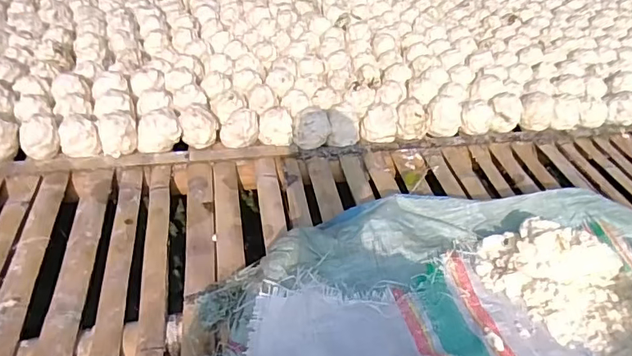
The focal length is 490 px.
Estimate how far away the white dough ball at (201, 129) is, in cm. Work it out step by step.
Endpoints: (198, 104), (198, 149)
Actual span ≈ 10.1 cm
Span in the image = 149 - 104 = 45 px
Depth = focal length * actual span / span in the image = 490 * 10.1 / 45 = 110.0 cm
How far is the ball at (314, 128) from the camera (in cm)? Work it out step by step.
Endpoints: (311, 107), (311, 149)
Actual span ≈ 9.9 cm
Span in the image = 149 - 107 = 42 px
Depth = focal length * actual span / span in the image = 490 * 9.9 / 42 = 115.5 cm
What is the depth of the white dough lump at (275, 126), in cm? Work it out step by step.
Endpoints: (277, 106), (277, 146)
Actual span ≈ 9.2 cm
Span in the image = 146 - 106 = 40 px
Depth = focal length * actual span / span in the image = 490 * 9.2 / 40 = 112.7 cm
